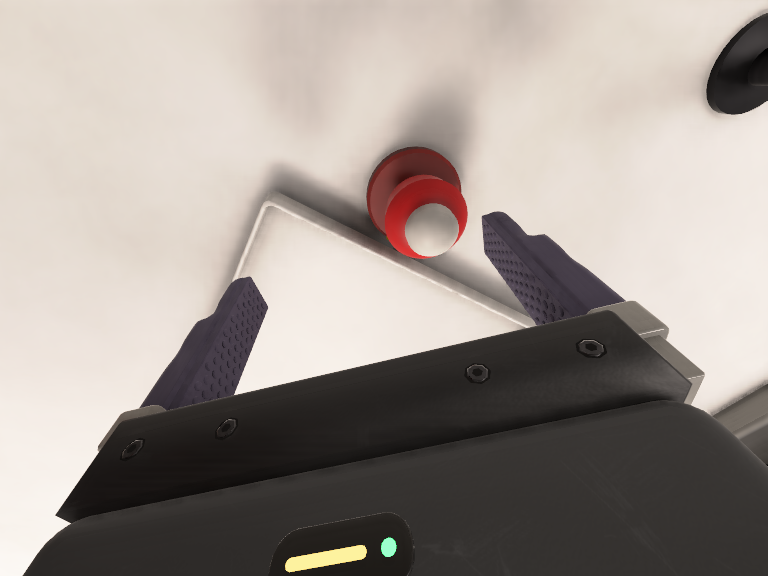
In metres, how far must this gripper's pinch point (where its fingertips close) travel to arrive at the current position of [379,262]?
0.09

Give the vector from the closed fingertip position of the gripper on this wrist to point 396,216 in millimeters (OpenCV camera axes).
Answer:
(14, -27, 18)

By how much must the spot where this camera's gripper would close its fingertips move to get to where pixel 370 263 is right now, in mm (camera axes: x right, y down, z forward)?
(-3, -7, 89)

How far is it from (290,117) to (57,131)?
130mm

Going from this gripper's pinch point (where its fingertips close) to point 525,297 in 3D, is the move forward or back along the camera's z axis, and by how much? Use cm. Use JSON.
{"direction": "back", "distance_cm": 4.2}

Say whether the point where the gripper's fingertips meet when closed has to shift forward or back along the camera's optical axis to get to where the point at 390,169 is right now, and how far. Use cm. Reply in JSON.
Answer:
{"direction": "forward", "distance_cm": 4.5}

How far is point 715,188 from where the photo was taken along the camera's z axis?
0.24 m

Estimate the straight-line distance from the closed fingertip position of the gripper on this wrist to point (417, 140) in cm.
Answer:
9.8

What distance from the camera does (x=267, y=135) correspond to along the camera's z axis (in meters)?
0.19

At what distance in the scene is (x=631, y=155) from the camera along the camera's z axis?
0.22 metres

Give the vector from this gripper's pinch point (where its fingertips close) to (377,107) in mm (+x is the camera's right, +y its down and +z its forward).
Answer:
(4, -95, 34)

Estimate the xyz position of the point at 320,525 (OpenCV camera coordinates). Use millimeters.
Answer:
(-9, 33, 43)

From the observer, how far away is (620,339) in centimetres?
5.7

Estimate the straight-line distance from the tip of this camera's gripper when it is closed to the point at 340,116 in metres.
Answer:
0.10

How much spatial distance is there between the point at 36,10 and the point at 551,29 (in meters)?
0.26

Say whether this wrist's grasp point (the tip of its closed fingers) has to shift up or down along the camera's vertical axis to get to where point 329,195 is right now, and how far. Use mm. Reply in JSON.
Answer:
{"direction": "up", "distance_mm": 51}

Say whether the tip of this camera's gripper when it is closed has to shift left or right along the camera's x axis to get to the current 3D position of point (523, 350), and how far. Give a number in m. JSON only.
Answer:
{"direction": "right", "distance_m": 0.034}

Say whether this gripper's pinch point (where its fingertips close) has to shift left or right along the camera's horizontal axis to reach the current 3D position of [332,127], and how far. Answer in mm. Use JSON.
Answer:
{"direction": "left", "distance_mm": 23}

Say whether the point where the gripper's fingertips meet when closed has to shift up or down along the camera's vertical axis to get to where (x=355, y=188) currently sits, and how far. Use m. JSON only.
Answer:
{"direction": "up", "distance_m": 0.055}

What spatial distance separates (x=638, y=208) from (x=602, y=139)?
0.228 feet
